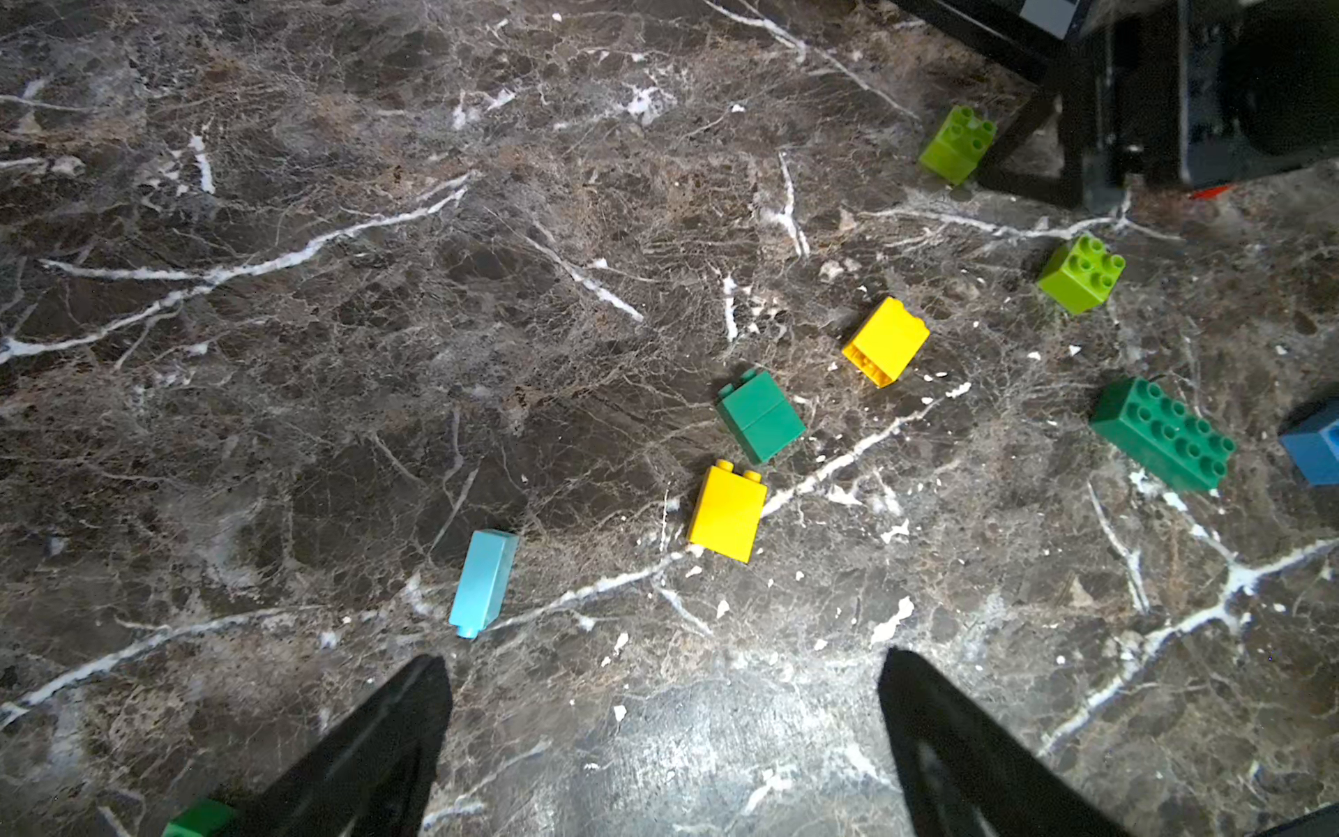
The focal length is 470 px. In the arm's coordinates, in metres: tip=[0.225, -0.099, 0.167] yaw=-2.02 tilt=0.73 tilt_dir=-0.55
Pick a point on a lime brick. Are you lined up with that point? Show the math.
Lime brick: at (1081, 274)
Where the gripper would land if lowered vertically: (630, 589)
Offset right in the image ≈ 0.274 m
Offset up in the image ≈ 0.169 m
Image right, in the arm's axes = (cos(yaw), sin(yaw)) = (cos(-2.02), sin(-2.02)) = (-0.434, -0.901)
Image up, in the arm's axes = (-sin(yaw), cos(yaw)) = (0.901, -0.434)
Move = offset right × image right + offset up × image up = 0.274 × (-0.434, -0.901) + 0.169 × (0.901, -0.434) = (0.033, -0.320) m
Goal = tip + move = (0.225, -0.099) + (0.033, -0.320) = (0.258, -0.419) m
Distance to move = √(0.033² + (-0.320)²) = 0.322 m
Lined up (within 0.02 m)? 0.322 ≥ 0.02, so no
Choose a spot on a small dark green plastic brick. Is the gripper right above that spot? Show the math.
Small dark green plastic brick: at (1146, 423)
Where the gripper would land if lowered vertically: (630, 589)
Offset right in the image ≈ 0.294 m
Offset up in the image ≈ 0.082 m
Image right, in the arm's axes = (cos(yaw), sin(yaw)) = (cos(-2.02), sin(-2.02)) = (-0.434, -0.901)
Image up, in the arm's axes = (-sin(yaw), cos(yaw)) = (0.901, -0.434)
Move = offset right × image right + offset up × image up = 0.294 × (-0.434, -0.901) + 0.082 × (0.901, -0.434) = (-0.054, -0.300) m
Goal = tip + move = (0.225, -0.099) + (-0.054, -0.300) = (0.171, -0.399) m
Distance to move = √((-0.054)² + (-0.300)²) = 0.305 m
Lined up (within 0.02 m)? 0.305 ≥ 0.02, so no
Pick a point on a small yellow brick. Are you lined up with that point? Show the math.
Small yellow brick: at (886, 344)
Where the gripper would land if lowered vertically: (630, 589)
Offset right in the image ≈ 0.145 m
Offset up in the image ≈ 0.124 m
Image right, in the arm's axes = (cos(yaw), sin(yaw)) = (cos(-2.02), sin(-2.02)) = (-0.434, -0.901)
Image up, in the arm's axes = (-sin(yaw), cos(yaw)) = (0.901, -0.434)
Move = offset right × image right + offset up × image up = 0.145 × (-0.434, -0.901) + 0.124 × (0.901, -0.434) = (0.049, -0.184) m
Goal = tip + move = (0.225, -0.099) + (0.049, -0.184) = (0.274, -0.283) m
Distance to move = √(0.049² + (-0.184)²) = 0.190 m
Lined up (within 0.02 m)? 0.190 ≥ 0.02, so no
